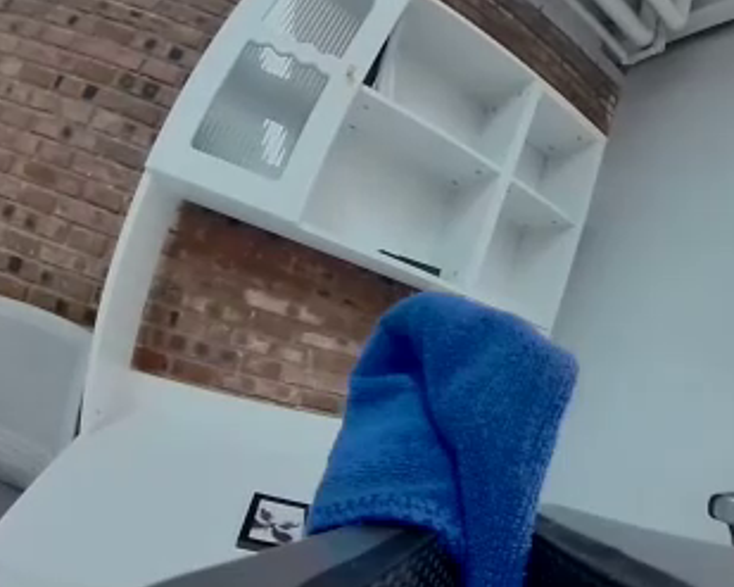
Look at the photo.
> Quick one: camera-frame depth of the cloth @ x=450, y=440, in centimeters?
Roughly 9.1 centimeters.
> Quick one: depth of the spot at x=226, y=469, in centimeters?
Roughly 69.1 centimeters.
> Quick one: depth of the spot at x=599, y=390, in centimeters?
Roughly 94.5 centimeters.
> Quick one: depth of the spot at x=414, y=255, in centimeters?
Roughly 103.1 centimeters.
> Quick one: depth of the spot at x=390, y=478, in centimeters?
Roughly 9.0 centimeters.
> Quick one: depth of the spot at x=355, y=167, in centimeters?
Roughly 97.5 centimeters.
